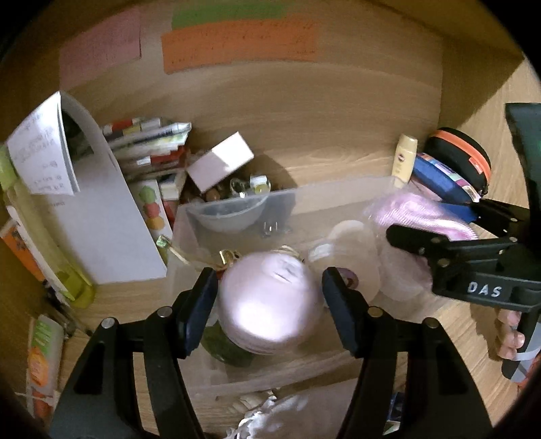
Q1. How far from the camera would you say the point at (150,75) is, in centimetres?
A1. 19 cm, roughly.

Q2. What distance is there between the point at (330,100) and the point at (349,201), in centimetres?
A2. Around 16 cm.

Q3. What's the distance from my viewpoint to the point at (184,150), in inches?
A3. 7 in from the camera.

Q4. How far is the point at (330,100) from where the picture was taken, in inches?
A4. 11 in from the camera.

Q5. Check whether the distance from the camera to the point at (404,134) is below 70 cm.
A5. yep

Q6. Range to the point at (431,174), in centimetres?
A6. 28 cm, roughly.

